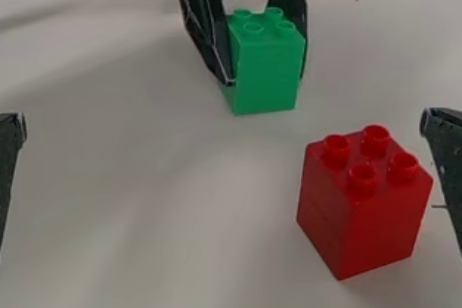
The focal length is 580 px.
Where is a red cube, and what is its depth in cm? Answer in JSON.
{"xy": [363, 187], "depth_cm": 17.9}
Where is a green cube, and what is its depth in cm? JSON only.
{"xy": [269, 46], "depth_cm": 25.8}
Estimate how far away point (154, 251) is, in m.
0.21
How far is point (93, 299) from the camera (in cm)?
19.0
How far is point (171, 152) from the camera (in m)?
0.25
